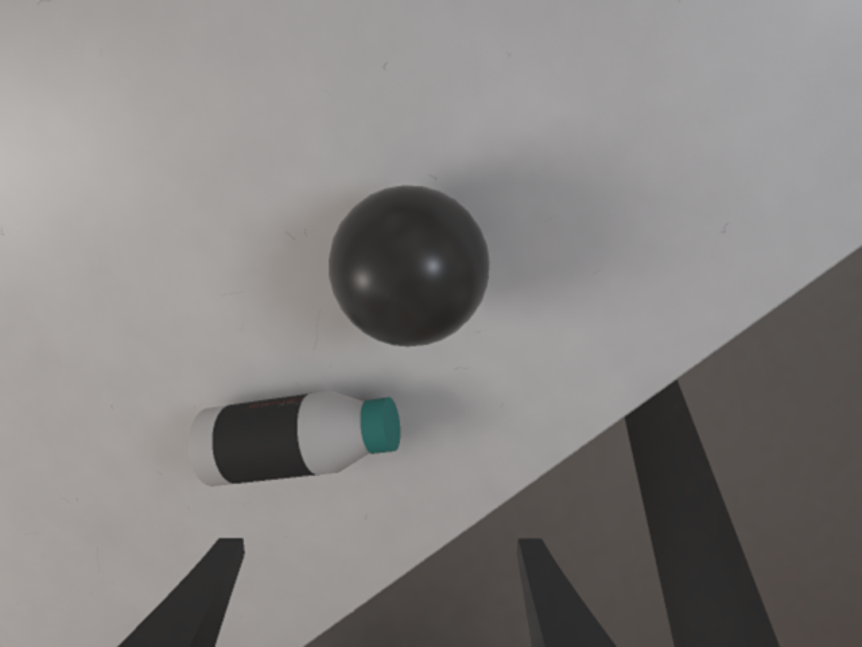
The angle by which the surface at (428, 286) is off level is 23 deg.
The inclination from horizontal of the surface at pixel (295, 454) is 6 deg.
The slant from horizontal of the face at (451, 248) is 51 deg.
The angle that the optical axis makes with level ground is 63 deg.
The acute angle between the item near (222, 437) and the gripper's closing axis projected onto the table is 14 deg.
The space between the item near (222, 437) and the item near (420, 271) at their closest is 0.050 meters.
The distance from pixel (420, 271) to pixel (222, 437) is 0.167 meters.
